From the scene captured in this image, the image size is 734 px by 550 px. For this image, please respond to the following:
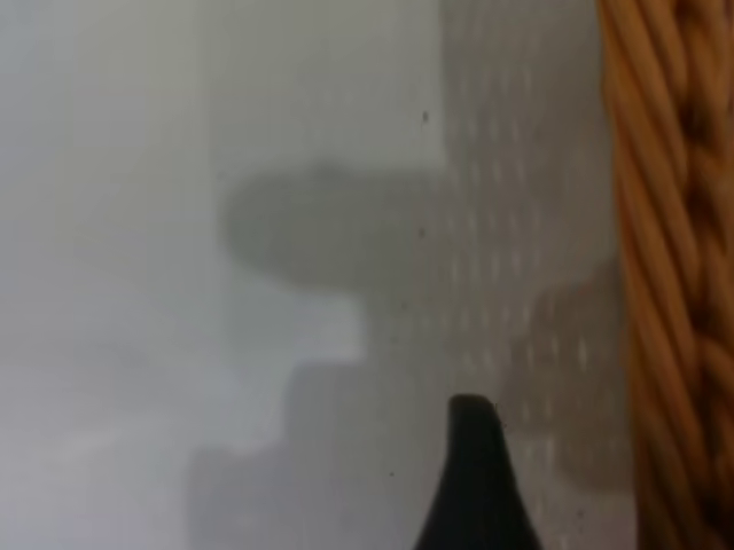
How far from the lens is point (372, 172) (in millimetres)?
180

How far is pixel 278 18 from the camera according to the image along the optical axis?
18.2 centimetres

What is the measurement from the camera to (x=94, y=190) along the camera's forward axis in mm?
181

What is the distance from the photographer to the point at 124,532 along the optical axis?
179mm

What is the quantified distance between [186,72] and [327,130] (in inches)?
1.54

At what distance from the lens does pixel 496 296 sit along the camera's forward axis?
0.178 meters

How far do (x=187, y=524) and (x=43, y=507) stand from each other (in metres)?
0.036

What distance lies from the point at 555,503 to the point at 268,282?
0.301 ft

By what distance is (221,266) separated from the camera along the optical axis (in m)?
0.181

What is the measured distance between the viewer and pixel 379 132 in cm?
17.9

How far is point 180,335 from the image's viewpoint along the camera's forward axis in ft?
0.592

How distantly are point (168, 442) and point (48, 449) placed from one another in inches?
1.16

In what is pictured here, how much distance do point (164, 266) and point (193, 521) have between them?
65 mm

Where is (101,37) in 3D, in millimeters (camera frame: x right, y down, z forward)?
(-70, -63, 182)

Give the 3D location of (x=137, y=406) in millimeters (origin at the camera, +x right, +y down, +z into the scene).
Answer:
(-60, 31, 180)

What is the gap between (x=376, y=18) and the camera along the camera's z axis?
0.584 ft

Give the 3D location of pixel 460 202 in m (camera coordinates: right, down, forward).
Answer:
(0.022, -0.021, 0.179)

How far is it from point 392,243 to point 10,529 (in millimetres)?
120
